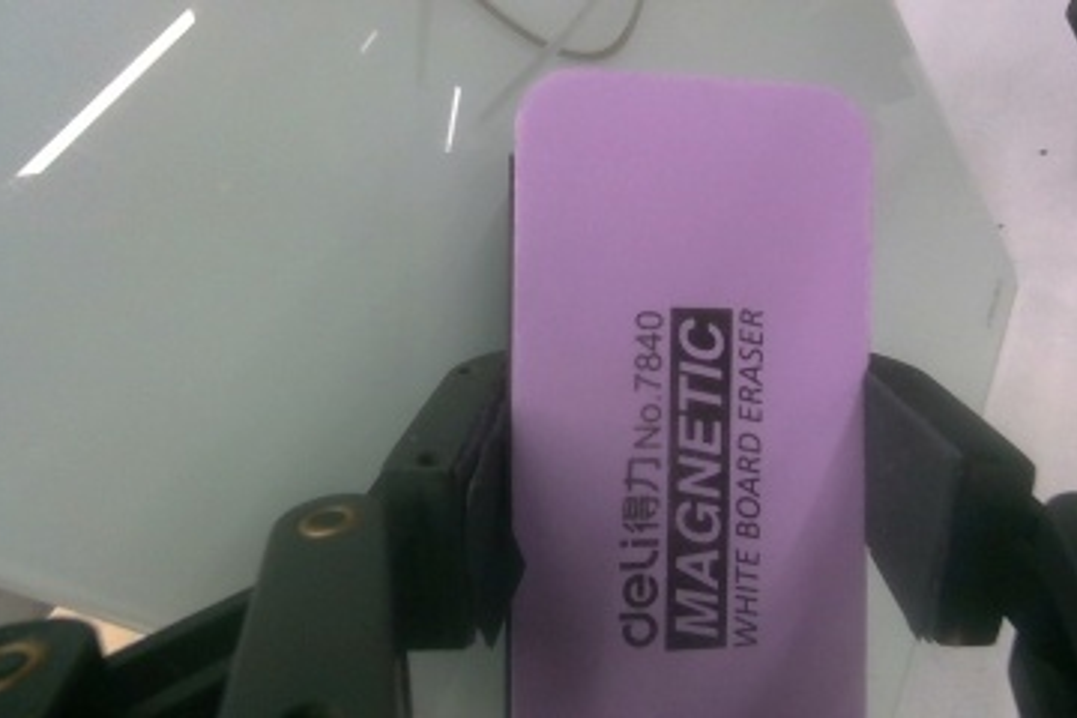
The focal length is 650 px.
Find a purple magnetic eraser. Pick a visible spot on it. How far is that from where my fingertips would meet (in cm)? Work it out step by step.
Where the fingertips would meet: at (671, 402), depth ≈ 11.4 cm
Purple magnetic eraser: at (692, 180), depth ≈ 8.4 cm
Ahead = object depth - fingertip depth = 8.4 - 11.4 = -3.0 cm
Right of the fingertips ≈ 0.0 cm
Down from the fingertips ≈ -3.1 cm
Total distance = sqrt(ahead^2 + right^2 + down^2) = sqrt((-3.0)^2 + 0.0^2 + (-3.1)^2) = 4.3 cm
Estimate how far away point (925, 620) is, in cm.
7.2
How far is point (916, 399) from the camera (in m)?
0.078
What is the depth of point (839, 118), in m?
0.087
